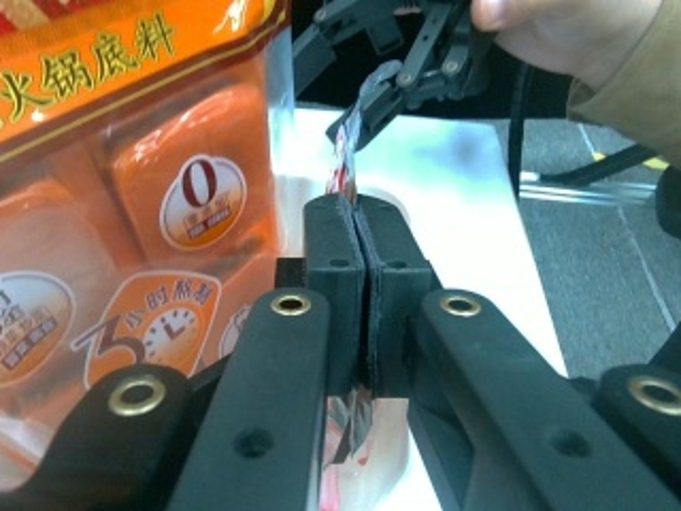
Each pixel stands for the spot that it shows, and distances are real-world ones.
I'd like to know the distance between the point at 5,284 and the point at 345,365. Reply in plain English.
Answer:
0.096 meters or so.
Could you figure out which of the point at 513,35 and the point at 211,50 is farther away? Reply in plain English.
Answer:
The point at 513,35 lies farther out.
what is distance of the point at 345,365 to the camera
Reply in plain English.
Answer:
It's about 0.091 meters away.
